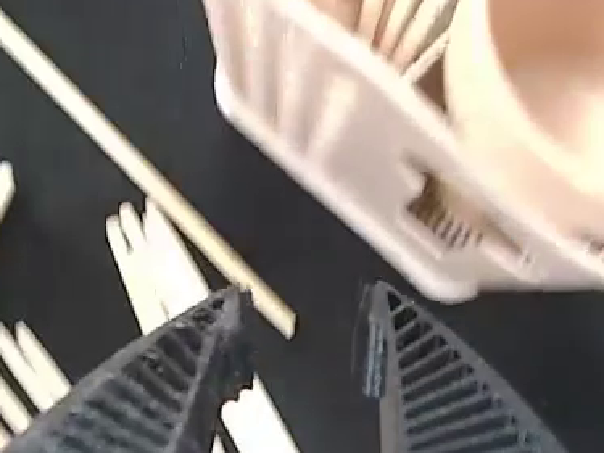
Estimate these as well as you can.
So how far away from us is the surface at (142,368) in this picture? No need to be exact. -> 11 centimetres
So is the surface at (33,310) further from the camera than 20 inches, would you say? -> no
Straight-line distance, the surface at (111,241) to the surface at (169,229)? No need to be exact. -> 2 centimetres
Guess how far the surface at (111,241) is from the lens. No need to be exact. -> 29 centimetres
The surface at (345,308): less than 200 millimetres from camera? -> no
